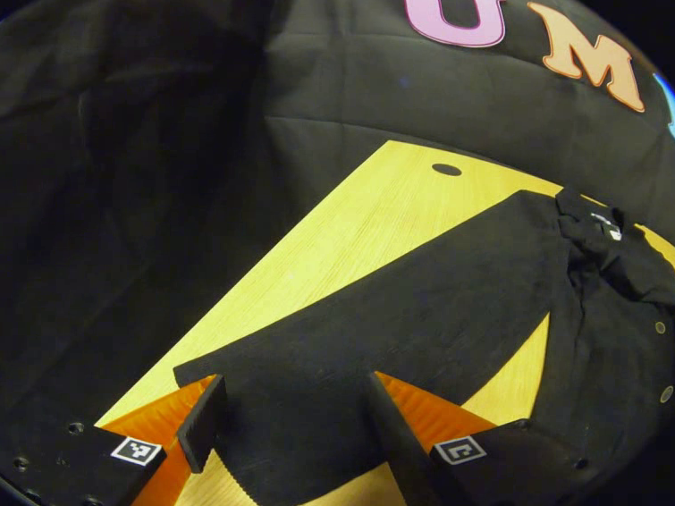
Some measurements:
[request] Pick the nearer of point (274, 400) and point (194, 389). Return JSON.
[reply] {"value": "point (194, 389)"}
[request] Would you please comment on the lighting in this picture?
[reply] The lighting is uneven, with a brightly lit wooden surface and deep shadow on the left side.
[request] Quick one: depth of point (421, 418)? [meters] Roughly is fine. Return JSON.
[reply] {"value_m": 0.09}
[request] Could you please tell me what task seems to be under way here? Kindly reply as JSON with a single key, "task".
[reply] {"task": "handling or folding a dark garment on a table"}
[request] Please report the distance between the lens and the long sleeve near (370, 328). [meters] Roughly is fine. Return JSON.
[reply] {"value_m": 0.17}
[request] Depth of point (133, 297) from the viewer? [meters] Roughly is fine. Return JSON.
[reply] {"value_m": 0.40}
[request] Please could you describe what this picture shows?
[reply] A two-fingered gripper with orange parts is held over a dark garment spread on a light wooden surface, with dark fabric and colourful letters behind it.
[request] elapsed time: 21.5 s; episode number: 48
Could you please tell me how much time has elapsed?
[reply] 21.5 s
